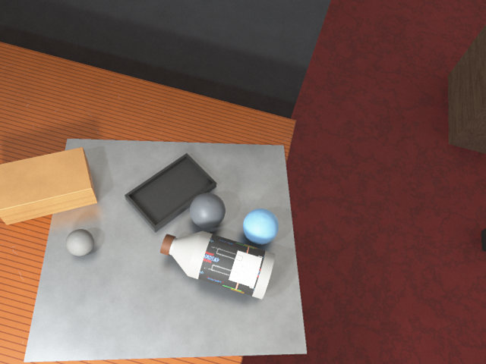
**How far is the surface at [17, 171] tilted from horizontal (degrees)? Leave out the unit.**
0

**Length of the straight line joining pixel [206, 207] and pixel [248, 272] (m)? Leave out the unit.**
0.121

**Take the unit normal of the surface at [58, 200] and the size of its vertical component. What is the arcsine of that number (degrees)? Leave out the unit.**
1

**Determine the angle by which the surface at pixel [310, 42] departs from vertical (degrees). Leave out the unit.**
0

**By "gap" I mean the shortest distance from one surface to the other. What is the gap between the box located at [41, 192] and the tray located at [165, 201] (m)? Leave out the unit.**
0.044

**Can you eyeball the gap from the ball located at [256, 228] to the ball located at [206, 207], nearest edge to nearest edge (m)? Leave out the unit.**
0.032

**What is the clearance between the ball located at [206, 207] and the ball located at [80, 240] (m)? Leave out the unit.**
0.149

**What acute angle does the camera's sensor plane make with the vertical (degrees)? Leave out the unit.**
59

